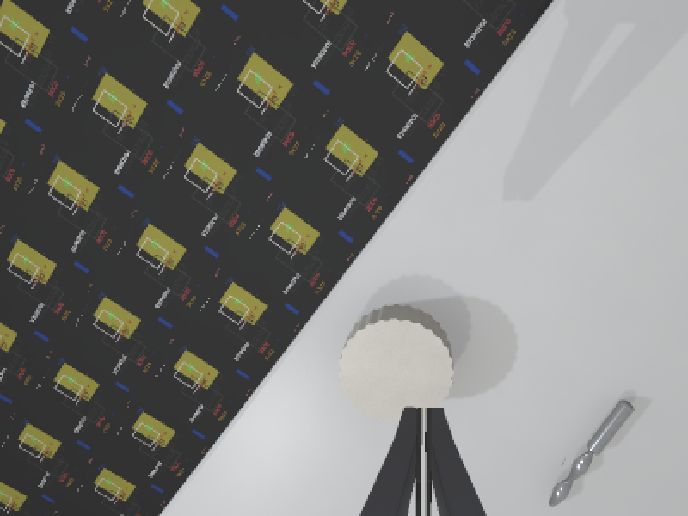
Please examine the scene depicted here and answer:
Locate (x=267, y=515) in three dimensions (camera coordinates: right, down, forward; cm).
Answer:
(-4.0, 14.4, 24.7)

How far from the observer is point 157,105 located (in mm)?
1058

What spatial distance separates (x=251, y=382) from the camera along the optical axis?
117.1 cm

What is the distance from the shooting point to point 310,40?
97.0 cm

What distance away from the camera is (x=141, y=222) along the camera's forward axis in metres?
1.125

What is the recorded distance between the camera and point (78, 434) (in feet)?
4.244

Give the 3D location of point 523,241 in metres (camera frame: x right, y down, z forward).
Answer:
(0.083, -0.007, 0.191)

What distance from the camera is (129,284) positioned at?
116.6 centimetres

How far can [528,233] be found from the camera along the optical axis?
0.622 ft

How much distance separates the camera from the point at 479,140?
18.6 centimetres

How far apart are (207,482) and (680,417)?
0.252 meters
